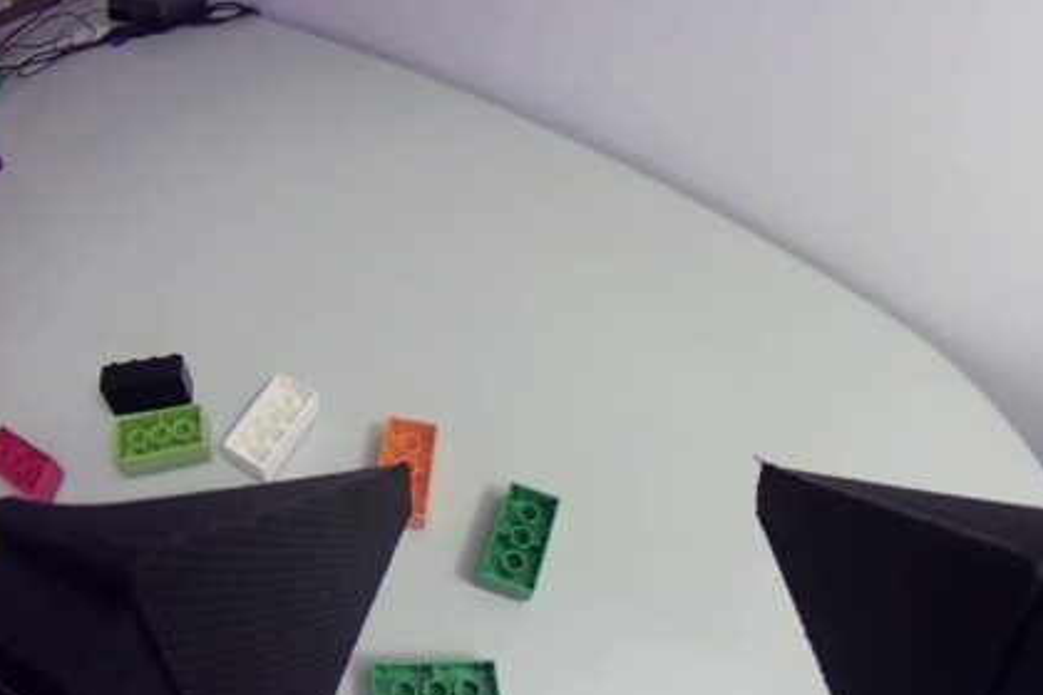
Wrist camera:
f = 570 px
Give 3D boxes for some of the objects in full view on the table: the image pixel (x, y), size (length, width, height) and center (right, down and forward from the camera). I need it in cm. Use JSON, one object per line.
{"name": "green toy brick", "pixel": [170, 438], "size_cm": [6.7, 3.8, 2.2], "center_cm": [-22.7, 6.0, 30.0]}
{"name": "black toy brick", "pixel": [160, 383], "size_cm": [6.9, 2.3, 3.1], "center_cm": [-24.9, 2.9, 31.7]}
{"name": "green toy brick", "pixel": [517, 542], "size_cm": [6.6, 3.3, 2.3], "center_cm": [-0.4, 11.3, 31.1]}

